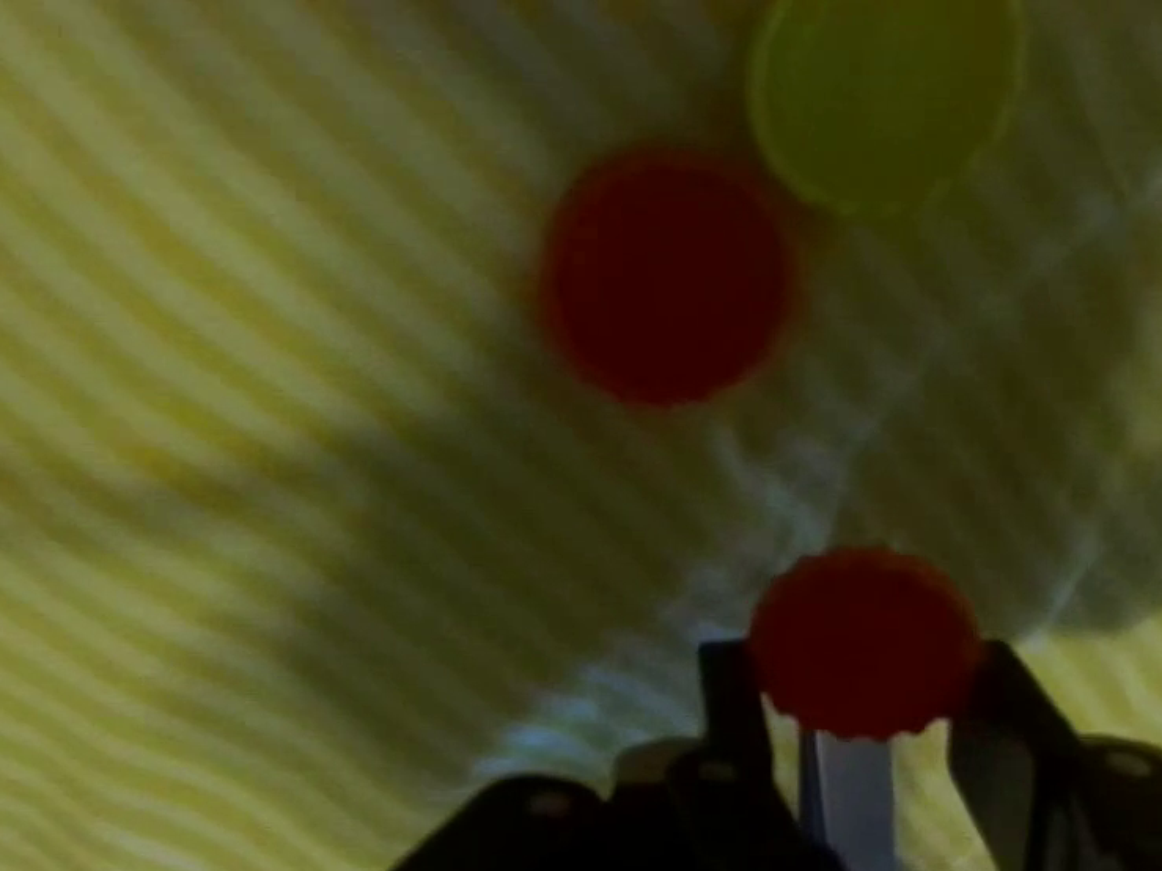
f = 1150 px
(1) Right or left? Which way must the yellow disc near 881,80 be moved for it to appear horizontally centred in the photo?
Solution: left
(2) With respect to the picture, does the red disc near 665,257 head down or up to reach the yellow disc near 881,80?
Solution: up
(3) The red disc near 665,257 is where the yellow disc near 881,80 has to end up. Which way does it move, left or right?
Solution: left
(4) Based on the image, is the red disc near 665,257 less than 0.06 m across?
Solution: yes
